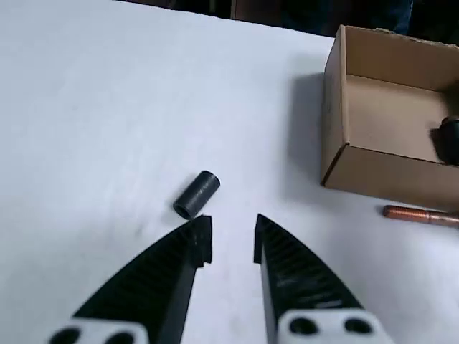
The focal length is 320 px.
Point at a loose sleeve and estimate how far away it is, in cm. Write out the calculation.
Position in the image: (195, 194)
Opposite edges: (179, 215), (213, 173)
Size in pixels = √((213 - 179)² + (215 - 173)²) = 54 px
Physical size ≈ 3.8 cm
Depth = focal length · physical size / size in pixels = 320 · 3.8 / 54 = 22.5 cm
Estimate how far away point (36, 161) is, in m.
0.245
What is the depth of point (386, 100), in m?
0.323
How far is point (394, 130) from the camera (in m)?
0.300
